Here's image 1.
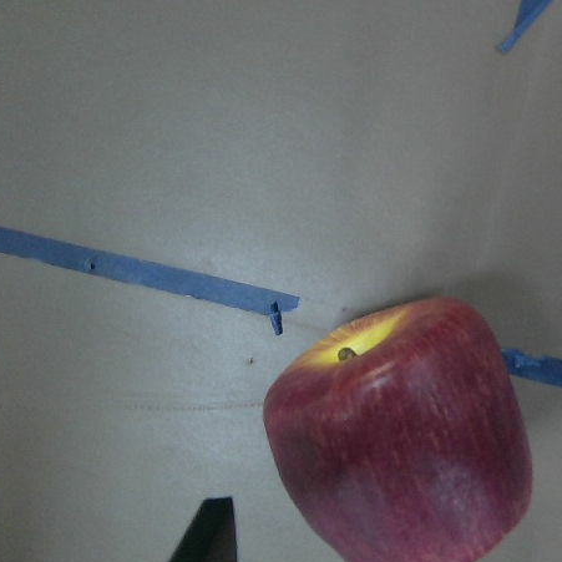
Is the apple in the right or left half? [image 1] Right.
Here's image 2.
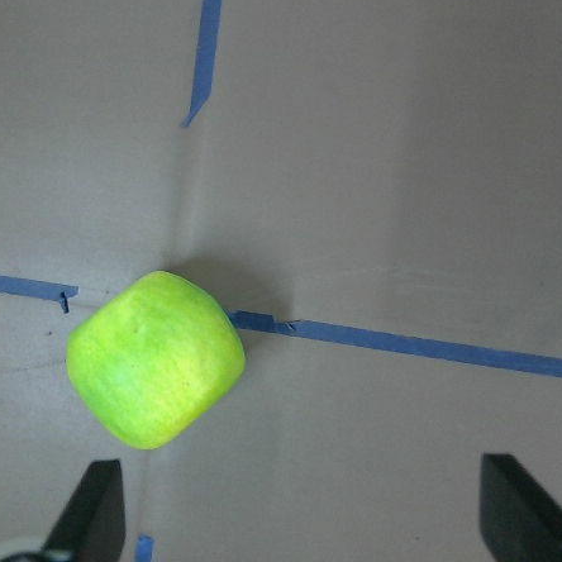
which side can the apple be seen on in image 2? Left.
